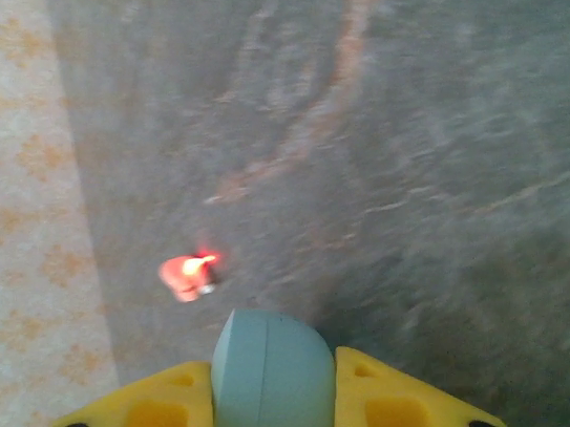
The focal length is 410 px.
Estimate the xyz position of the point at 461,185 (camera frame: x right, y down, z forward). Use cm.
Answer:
(3.2, -0.5, 7.6)

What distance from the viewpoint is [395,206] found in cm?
8.9

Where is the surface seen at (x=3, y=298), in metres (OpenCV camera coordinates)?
(-0.355, 0.107, 0.503)

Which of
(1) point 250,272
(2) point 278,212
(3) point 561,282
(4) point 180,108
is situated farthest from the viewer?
(4) point 180,108

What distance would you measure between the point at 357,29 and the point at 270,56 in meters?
0.035

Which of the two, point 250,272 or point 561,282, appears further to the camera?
point 250,272

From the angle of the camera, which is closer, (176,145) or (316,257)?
(316,257)

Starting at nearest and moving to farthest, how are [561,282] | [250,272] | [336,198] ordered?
[561,282] < [336,198] < [250,272]

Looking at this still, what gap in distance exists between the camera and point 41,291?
0.526m

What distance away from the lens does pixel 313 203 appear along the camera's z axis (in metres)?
0.113

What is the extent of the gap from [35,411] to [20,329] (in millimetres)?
114

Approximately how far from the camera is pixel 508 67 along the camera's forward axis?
0.066 metres

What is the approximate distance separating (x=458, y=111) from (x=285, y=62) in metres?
0.055

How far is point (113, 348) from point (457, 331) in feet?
1.585

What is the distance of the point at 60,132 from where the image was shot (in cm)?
53.2

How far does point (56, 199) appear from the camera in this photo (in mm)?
532

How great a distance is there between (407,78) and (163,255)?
19.2 centimetres

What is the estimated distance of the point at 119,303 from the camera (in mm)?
390

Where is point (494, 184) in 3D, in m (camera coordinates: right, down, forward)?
(0.036, -0.005, 0.071)

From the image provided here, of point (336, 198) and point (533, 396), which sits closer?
point (533, 396)

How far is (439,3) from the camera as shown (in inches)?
2.89

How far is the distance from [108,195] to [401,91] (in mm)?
312

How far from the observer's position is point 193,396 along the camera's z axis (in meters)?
0.071
